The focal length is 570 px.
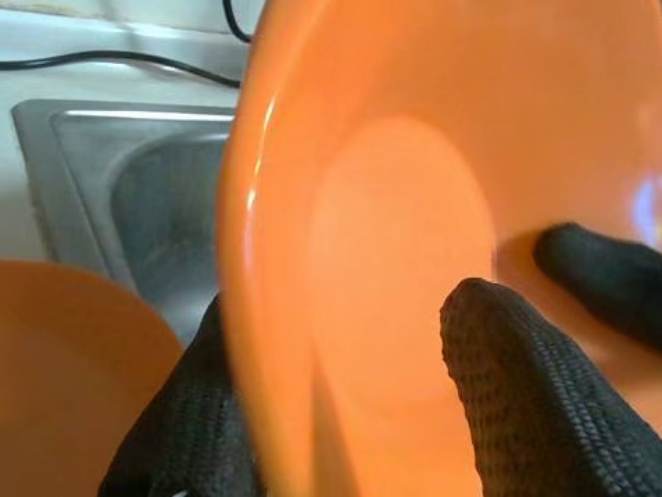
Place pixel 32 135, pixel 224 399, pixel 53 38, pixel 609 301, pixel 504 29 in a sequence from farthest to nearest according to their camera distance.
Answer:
pixel 53 38
pixel 32 135
pixel 609 301
pixel 504 29
pixel 224 399

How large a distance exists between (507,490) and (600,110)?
0.159 m

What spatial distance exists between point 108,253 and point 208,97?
0.718 feet

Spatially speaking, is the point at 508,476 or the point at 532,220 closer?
the point at 508,476

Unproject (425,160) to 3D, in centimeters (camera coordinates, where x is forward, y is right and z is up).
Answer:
(16.5, 2.7, 2.5)

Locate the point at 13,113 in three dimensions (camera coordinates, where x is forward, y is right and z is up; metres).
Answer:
(0.355, -0.205, 0.087)

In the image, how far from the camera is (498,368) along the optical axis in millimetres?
77

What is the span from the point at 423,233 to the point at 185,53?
0.377m

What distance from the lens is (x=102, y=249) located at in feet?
0.926

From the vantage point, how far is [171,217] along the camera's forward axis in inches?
16.54

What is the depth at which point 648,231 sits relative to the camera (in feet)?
0.671

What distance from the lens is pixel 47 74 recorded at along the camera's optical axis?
0.408 metres

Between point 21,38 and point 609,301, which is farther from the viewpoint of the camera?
point 21,38

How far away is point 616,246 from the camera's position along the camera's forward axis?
19.6 cm

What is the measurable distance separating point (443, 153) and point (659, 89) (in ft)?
0.279

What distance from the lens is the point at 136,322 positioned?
218 mm

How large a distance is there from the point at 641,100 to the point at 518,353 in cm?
15.9

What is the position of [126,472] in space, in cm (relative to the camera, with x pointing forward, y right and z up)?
(5.9, -2.2, -2.4)

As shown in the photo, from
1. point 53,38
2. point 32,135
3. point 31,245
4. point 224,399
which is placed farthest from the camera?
point 53,38

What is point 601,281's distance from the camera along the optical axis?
0.192m

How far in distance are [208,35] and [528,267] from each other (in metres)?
0.384

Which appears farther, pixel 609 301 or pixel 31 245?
pixel 31 245

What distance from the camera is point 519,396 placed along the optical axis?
0.071 meters
